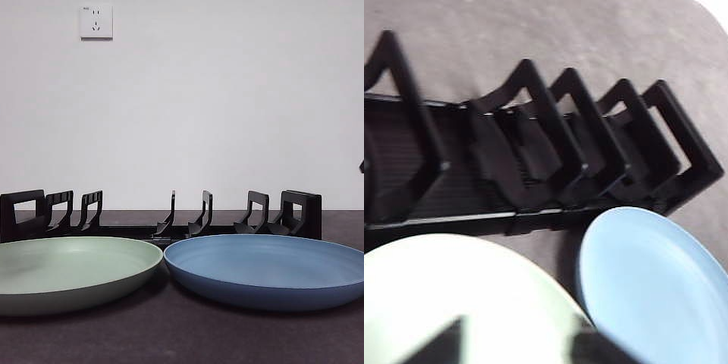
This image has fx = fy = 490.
The left/right displacement of the green plate seen at (427, 350) relative to the tool tip is 2 cm to the left.
